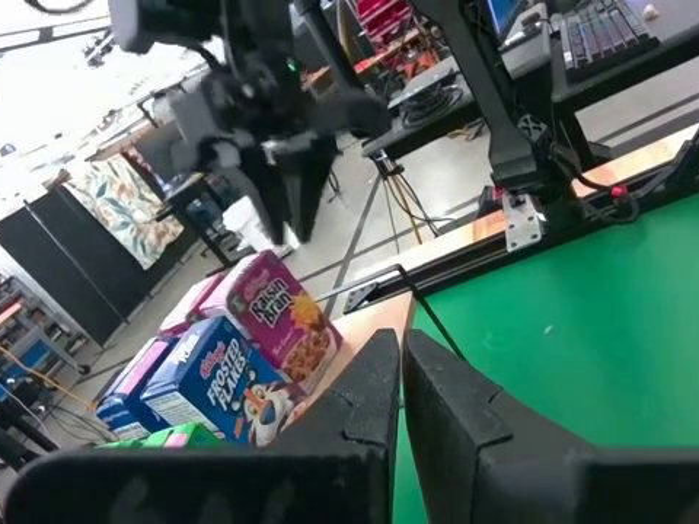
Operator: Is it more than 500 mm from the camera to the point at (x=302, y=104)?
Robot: no
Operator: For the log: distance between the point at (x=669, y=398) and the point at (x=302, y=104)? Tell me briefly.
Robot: Around 384 mm, point to point.
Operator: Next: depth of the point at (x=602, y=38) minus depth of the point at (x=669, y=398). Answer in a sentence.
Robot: It's 560 mm deeper.
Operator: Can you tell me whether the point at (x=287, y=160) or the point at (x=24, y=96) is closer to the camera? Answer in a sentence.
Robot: The closer one is the point at (x=287, y=160).
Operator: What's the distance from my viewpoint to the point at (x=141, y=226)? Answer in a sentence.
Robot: It's roughly 5630 mm from the lens.
